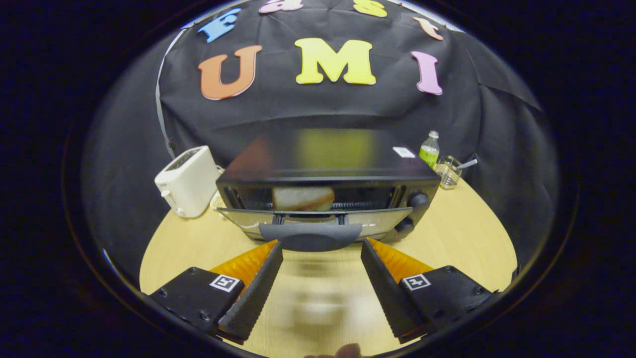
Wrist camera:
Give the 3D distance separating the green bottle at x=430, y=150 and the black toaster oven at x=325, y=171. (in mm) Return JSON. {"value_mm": 378}
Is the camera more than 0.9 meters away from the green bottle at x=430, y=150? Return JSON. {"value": false}
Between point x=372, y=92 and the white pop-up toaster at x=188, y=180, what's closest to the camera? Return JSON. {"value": "white pop-up toaster at x=188, y=180"}
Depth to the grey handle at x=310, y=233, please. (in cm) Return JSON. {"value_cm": 17}
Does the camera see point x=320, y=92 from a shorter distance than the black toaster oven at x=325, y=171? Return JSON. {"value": false}
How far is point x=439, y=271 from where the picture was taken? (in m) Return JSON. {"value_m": 0.07}
